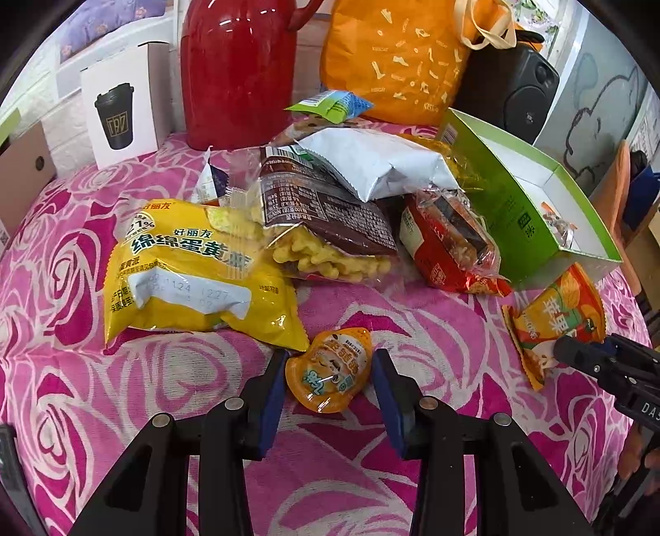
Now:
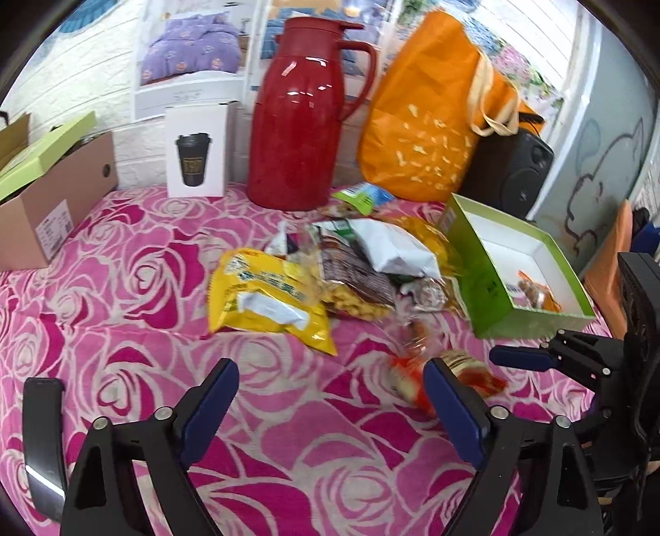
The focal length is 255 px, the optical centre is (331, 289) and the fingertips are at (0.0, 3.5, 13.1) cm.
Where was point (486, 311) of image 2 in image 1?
[520, 251]
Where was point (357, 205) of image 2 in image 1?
[321, 113]
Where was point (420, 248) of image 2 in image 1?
[419, 150]
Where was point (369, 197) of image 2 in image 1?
[339, 102]
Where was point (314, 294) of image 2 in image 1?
[260, 252]
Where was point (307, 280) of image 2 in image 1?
[248, 230]
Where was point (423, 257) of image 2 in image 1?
[427, 161]
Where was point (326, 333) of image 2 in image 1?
[286, 316]
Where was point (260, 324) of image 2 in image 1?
[182, 317]
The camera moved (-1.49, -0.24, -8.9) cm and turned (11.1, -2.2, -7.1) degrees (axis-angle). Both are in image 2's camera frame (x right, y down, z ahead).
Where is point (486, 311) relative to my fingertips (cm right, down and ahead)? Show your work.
Same point in image 1: (520, 251)
Lens distortion: too large to triangulate
Depth by eye ≈ 25.1 cm
Right of the camera ≈ 17.6 cm
Down from the camera ≈ 2.4 cm
From the fingertips = (right, down, depth) − fingertips = (17.6, 2.4, 25.1) − (0.0, 3.5, 13.1) = (17.6, -1.1, 12.0) cm
Between the fingers? no
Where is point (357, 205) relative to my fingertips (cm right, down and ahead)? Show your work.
Same point in image 1: (321, 113)
Lens distortion: too large to triangulate
Depth by eye ≈ 26.4 cm
Right of the camera ≈ 2.8 cm
Down from the camera ≈ -9.1 cm
From the fingertips = (right, down, depth) − fingertips = (2.8, -9.1, 26.4) − (0.0, 3.5, 13.1) = (2.8, -12.6, 13.3) cm
Between the fingers? no
